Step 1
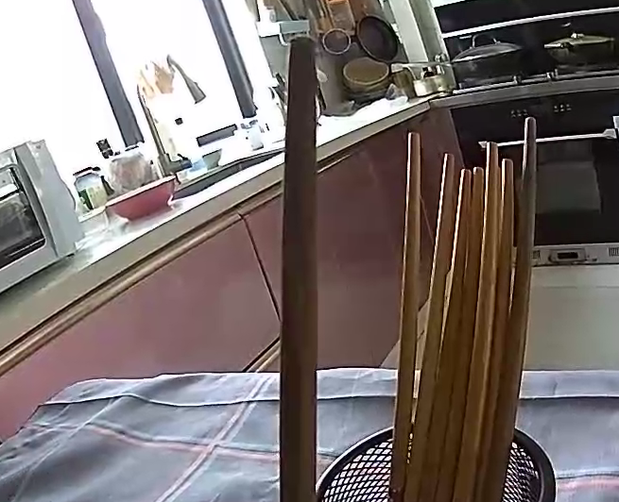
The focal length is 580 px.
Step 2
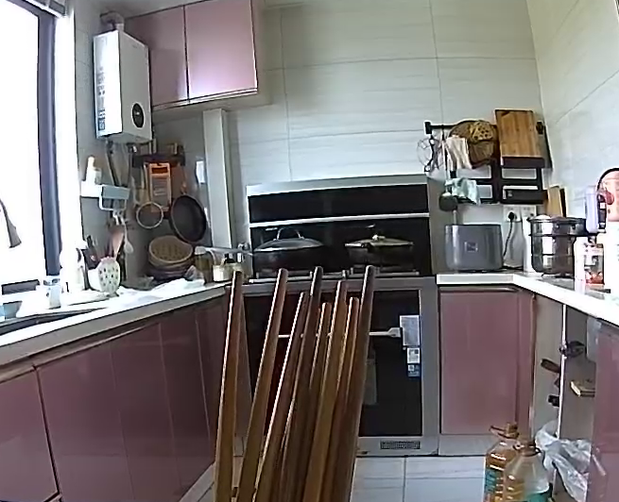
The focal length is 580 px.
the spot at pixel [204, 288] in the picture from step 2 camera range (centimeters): 235.0
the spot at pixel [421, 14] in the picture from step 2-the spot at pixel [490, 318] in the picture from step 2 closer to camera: spot at pixel [490, 318] in the picture from step 2
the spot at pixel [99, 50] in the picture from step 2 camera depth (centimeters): 261.0
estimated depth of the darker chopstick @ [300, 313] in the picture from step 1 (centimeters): 8.9
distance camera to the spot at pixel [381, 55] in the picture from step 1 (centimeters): 289.1
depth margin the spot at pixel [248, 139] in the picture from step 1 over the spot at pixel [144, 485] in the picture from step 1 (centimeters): 182.0
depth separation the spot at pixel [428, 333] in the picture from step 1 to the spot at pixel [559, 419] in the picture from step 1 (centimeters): 10.3
